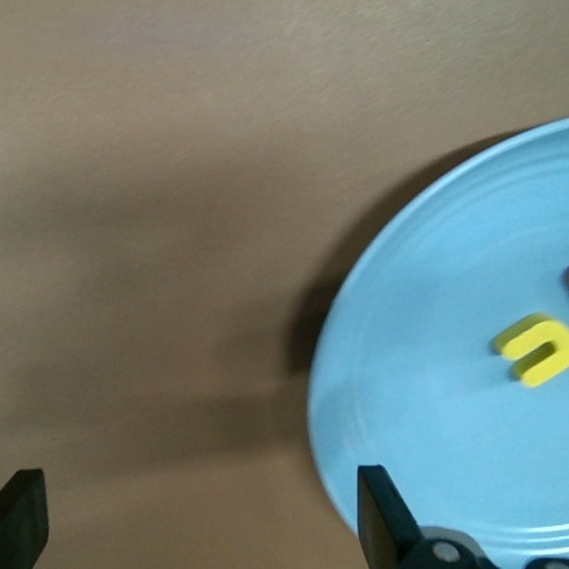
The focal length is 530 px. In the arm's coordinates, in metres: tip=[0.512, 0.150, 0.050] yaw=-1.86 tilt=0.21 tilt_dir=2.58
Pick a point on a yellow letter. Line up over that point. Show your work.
Yellow letter: at (538, 348)
Where the gripper would land: (217, 387)
Error right in the picture ≈ 0.122 m
Error up in the picture ≈ 0.022 m
Picture right, in the arm's axes = (cos(yaw), sin(yaw)) = (cos(-1.86), sin(-1.86)) = (-0.285, -0.958)
Picture up, in the arm's axes = (-sin(yaw), cos(yaw)) = (0.958, -0.285)
Move = error right × picture right + error up × picture up = 0.122 × (-0.285, -0.958) + 0.022 × (0.958, -0.285) = (-0.014, -0.123) m
Target = tip + move = (0.512, 0.150) + (-0.014, -0.123) = (0.498, 0.027) m
Distance to move = √((-0.014)² + (-0.123)²) = 0.124 m
Lined up to begin with (within 0.02 m)? 0.124 ≥ 0.02, so no
